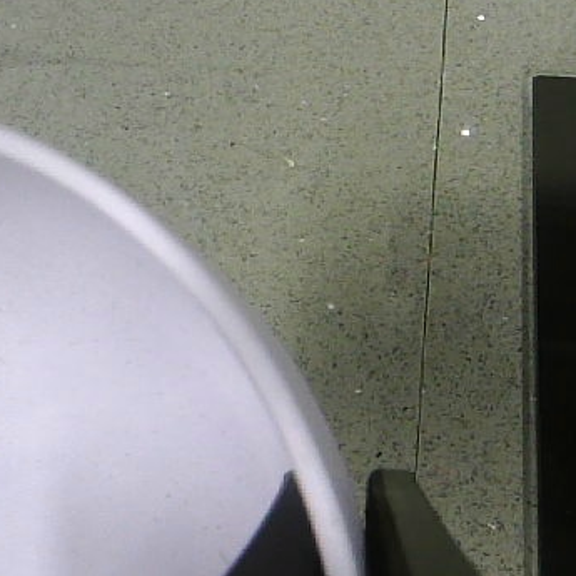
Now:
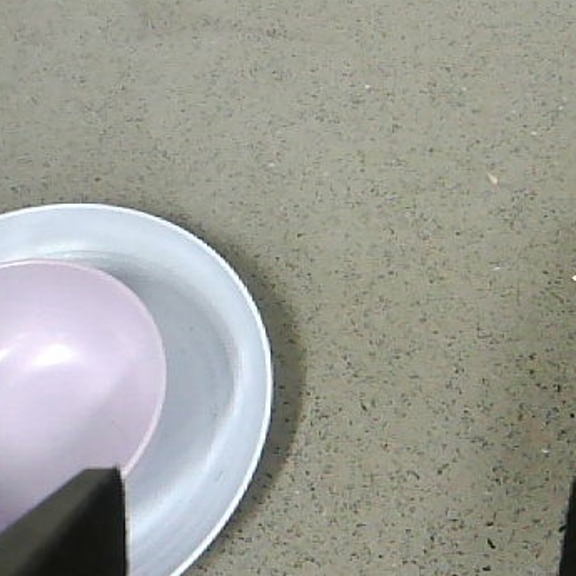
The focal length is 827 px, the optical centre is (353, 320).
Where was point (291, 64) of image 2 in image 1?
[92, 81]
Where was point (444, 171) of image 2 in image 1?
[246, 161]
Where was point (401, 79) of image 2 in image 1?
[198, 84]
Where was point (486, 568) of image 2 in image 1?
hidden
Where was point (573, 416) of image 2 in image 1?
[380, 357]
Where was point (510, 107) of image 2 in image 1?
[300, 99]
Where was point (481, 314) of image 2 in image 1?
[291, 282]
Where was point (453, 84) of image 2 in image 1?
[246, 83]
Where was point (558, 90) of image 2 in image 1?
[341, 80]
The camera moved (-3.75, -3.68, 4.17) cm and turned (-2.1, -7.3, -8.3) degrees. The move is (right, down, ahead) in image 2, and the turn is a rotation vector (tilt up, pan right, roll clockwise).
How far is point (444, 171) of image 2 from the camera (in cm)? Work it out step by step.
In image 1: (246, 161)
Lens distortion: small
With the camera's turn undone = (246, 161) rotated by (2.1, 7.3, 8.3) degrees = (377, 124)
Disparity in x = 377 - 444 = -67 px
Pixels from centre = 377 - 353 = 24 px
Depth = (focal length * move right - pixels from centre * move ahead) / disparity = (827 * (-3.75) - 24 * 4.17) / (-67) = (-3101.25 - 100.08) / (-67) = -3201.33 / (-67) = 47.8 cm
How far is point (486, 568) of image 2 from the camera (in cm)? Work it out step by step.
In image 1: hidden, so can't triangulate
Estimated depth: about 37.3 cm
